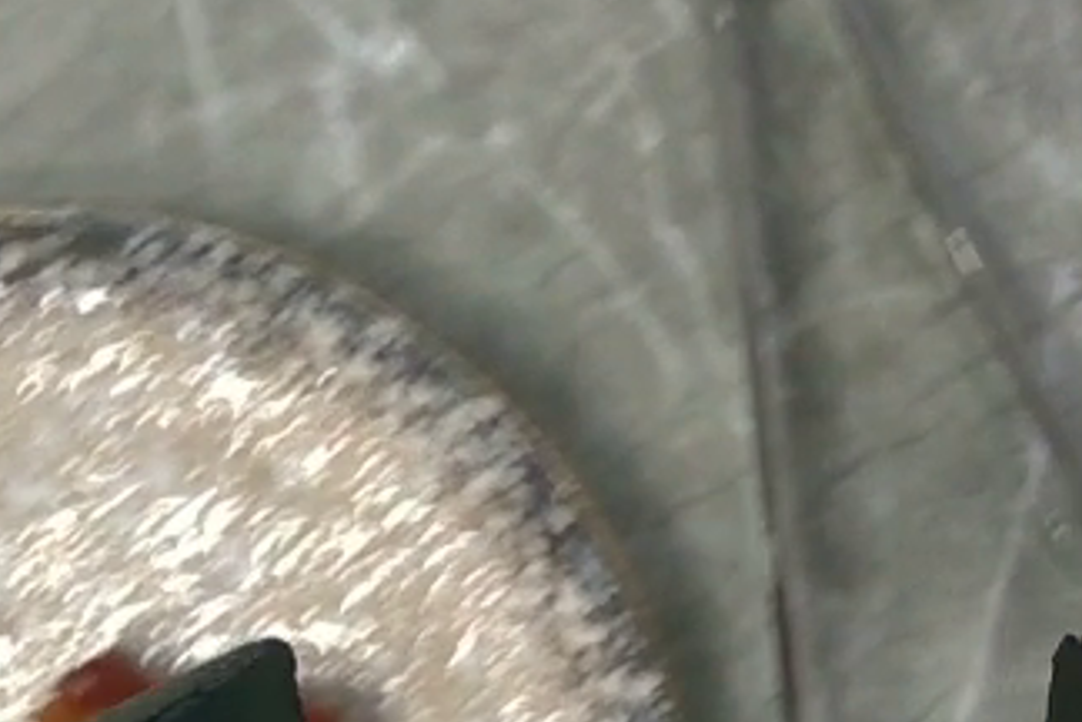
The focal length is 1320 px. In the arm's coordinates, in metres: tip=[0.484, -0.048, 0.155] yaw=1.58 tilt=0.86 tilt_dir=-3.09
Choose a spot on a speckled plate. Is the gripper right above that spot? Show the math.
Speckled plate: at (41, 439)
Where the gripper would land: (720, 585)
Gap right in the image ≈ -0.146 m
Gap up in the image ≈ 0.031 m
Image right, in the arm's axes = (cos(yaw), sin(yaw)) = (cos(1.58), sin(1.58)) = (-0.009, 1.000)
Image up, in the arm's axes = (-sin(yaw), cos(yaw)) = (-1.000, -0.009)
Move = gap right × image right + gap up × image up = -0.146 × (-0.009, 1.000) + 0.031 × (-1.000, -0.009) = (-0.030, -0.146) m
Target = tip + move = (0.484, -0.048) + (-0.030, -0.146) = (0.454, -0.194) m
Length of the move = √((-0.030)² + (-0.146)²) = 0.149 m
Lined up (within 0.02 m)? 0.149 ≥ 0.02, so no
